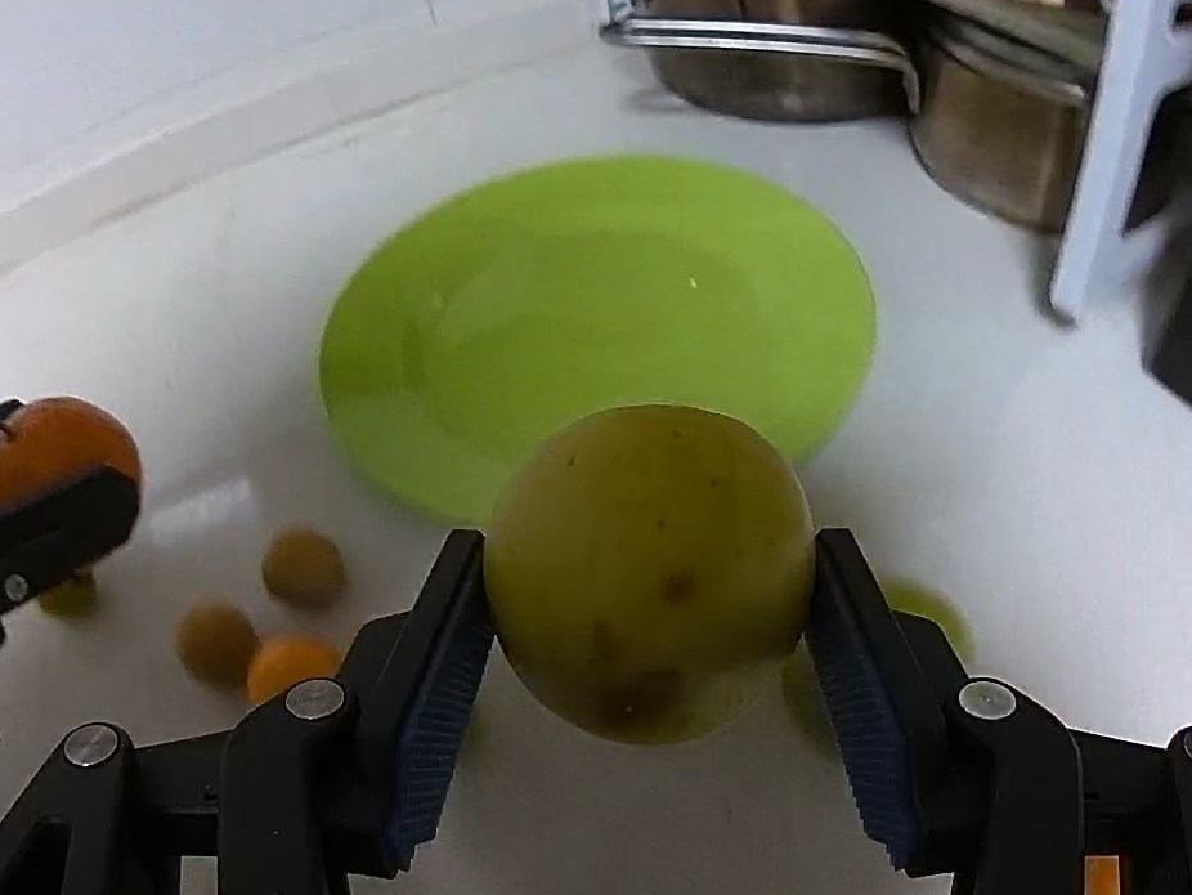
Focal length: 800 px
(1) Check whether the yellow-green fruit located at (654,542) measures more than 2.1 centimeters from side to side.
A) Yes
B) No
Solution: A
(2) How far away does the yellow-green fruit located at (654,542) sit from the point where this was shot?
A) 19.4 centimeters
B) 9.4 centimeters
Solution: B
